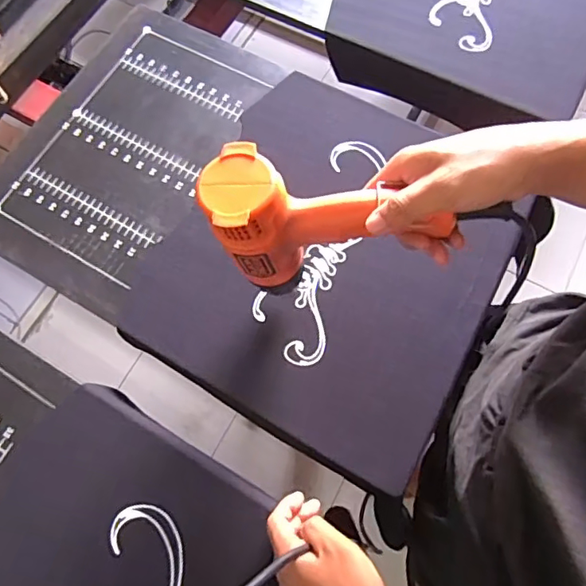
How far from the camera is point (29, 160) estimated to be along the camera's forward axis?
651 mm

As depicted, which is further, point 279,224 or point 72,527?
point 72,527

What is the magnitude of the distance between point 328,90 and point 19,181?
413 mm

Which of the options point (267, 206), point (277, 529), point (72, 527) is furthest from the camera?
point (72, 527)

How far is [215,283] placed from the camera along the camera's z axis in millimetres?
601

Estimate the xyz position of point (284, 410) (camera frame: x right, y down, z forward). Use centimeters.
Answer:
(-1.0, 11.7, 56.3)

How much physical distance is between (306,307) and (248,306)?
6.5 cm

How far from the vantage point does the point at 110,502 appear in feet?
1.753

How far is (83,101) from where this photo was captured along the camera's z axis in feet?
2.230

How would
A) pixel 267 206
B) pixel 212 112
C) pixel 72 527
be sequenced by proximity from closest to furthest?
1. pixel 267 206
2. pixel 72 527
3. pixel 212 112

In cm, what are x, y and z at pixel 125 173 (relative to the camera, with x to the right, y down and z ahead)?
(-21.3, -15.3, 64.4)

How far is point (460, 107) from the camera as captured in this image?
71.7 centimetres

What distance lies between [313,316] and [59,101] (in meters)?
0.456

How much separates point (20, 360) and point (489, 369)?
1.610 feet

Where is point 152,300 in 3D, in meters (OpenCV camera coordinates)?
(-0.159, 0.005, 0.592)

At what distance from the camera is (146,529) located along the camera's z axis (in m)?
0.524

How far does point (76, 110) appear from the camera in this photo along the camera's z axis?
0.674 m

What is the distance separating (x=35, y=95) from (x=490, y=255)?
0.637 m

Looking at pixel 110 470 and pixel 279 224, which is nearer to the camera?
pixel 279 224

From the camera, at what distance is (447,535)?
0.562 m

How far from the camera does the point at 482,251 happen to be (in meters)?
0.603

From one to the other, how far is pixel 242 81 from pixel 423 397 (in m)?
0.459

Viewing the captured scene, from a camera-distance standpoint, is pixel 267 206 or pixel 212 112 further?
pixel 212 112
